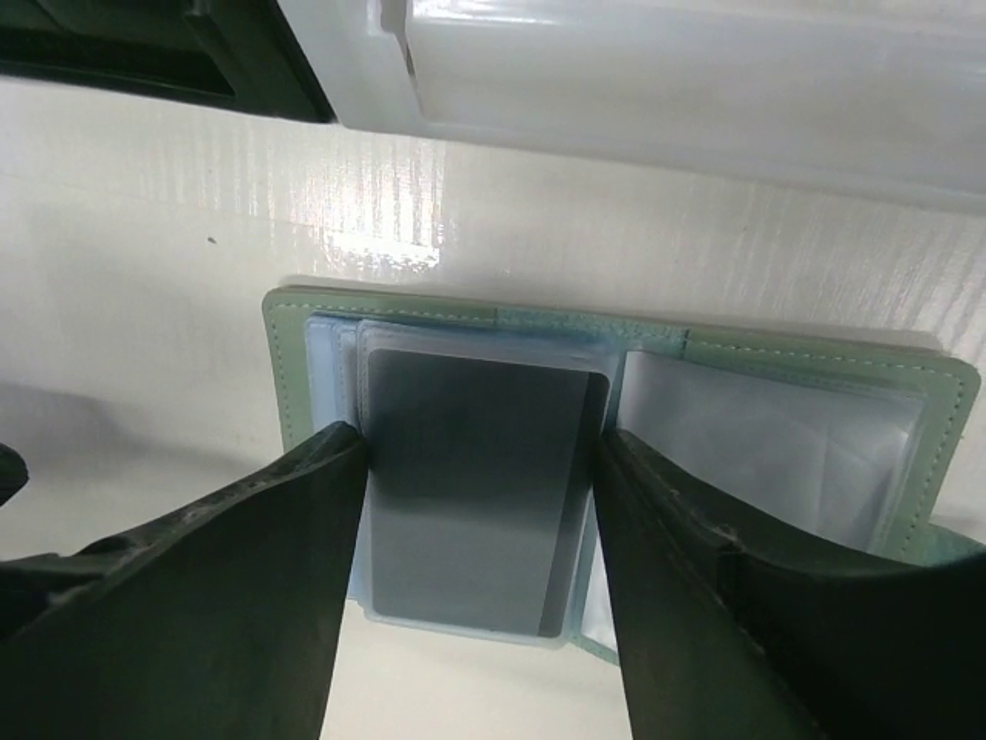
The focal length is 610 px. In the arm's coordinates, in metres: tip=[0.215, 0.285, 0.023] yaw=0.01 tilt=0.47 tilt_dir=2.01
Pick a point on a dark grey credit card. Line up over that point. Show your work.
Dark grey credit card: at (478, 478)
Where the gripper would land: (478, 441)
Error right in the image ≈ 0.001 m
Error up in the image ≈ -0.008 m
Image right, in the arm's axes = (cos(yaw), sin(yaw)) = (cos(0.01), sin(0.01)) = (1.000, 0.010)
Image up, in the arm's axes = (-sin(yaw), cos(yaw)) = (-0.010, 1.000)
Move = error right × image right + error up × image up = 0.001 × (1.000, 0.010) + (-0.008) × (-0.010, 1.000) = (0.001, -0.008) m
Goal = tip + move = (0.215, 0.285) + (0.001, -0.008) = (0.216, 0.277) m
Distance to move = √(0.001² + (-0.008)²) = 0.008 m
Lined up already (within 0.02 m)? 0.008 < 0.02, so yes
